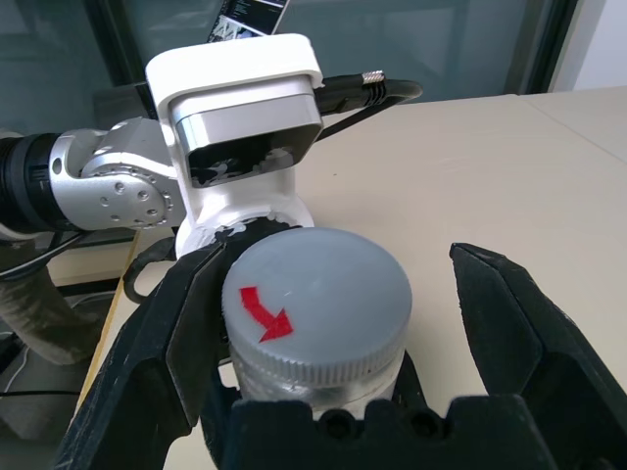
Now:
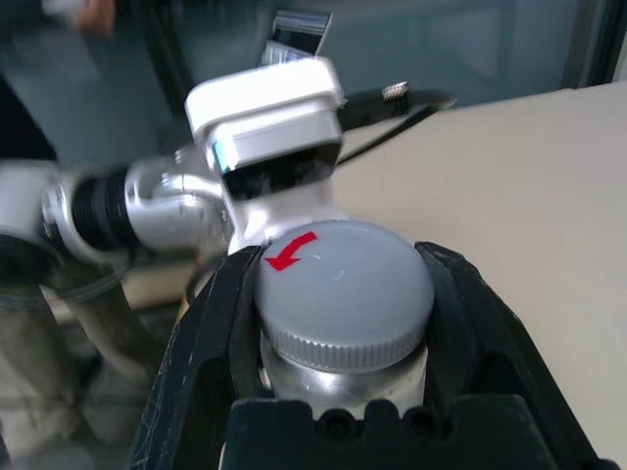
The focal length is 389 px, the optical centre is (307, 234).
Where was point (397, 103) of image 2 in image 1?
[371, 91]
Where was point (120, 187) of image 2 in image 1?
[43, 159]
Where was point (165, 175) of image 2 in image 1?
[99, 149]
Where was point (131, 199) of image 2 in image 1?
[57, 173]
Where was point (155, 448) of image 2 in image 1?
on the gripper
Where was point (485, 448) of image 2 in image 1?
on the gripper
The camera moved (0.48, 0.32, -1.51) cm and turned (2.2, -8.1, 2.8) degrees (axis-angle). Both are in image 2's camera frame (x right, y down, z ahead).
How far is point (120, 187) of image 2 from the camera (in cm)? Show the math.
In image 1: (43, 159)
Lens distortion: small
Corrected for the turn = (43, 159) rotated by (-2.2, 8.1, -2.8) degrees = (115, 190)
Disparity in x = 115 - 120 = -5 px, too small to triangulate
Depth by eye: about 21.7 cm
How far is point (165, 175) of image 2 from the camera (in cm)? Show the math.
In image 1: (99, 149)
Lens distortion: small
Corrected for the turn = (99, 149) rotated by (-2.2, 8.1, -2.8) degrees = (163, 178)
Disparity in y = 178 - 175 = 3 px, too small to triangulate
Depth by eye: about 21.5 cm
